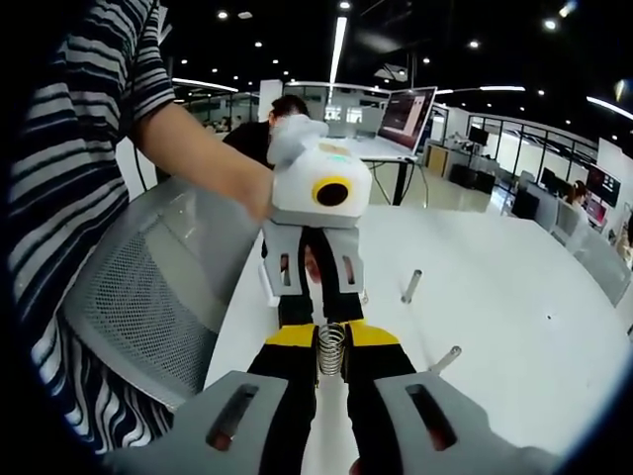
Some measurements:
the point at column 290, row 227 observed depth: 0.170 metres
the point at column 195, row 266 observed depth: 0.276 metres
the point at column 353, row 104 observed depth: 4.731 metres
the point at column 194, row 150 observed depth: 0.198 metres
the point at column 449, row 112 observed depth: 4.437 metres
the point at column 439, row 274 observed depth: 0.346 metres
